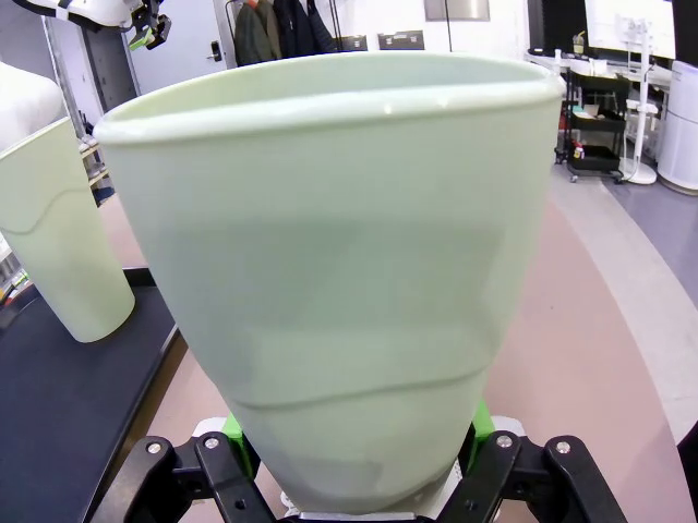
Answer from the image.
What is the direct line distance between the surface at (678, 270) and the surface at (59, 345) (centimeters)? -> About 212.9 centimeters.
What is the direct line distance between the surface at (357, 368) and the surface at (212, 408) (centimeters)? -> About 16.7 centimeters.
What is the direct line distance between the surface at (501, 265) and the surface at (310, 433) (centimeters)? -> About 5.3 centimeters.
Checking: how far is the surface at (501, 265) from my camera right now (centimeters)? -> About 6.8 centimeters.
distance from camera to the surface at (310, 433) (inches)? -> About 3.2 inches.
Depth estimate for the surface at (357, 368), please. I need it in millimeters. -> About 70 millimeters.
